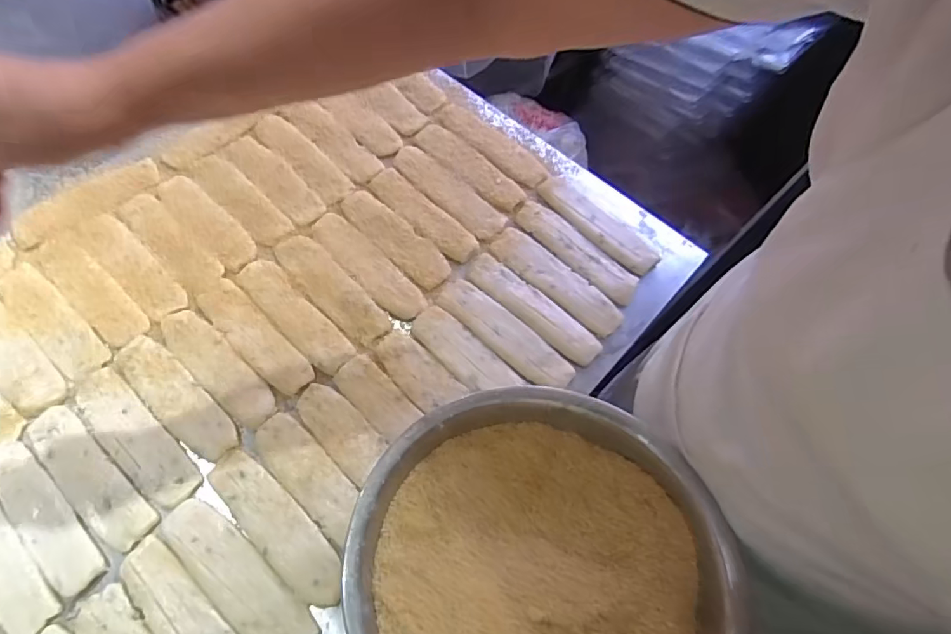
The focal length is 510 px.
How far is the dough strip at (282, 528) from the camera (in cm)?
52.7
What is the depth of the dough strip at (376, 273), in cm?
67.4
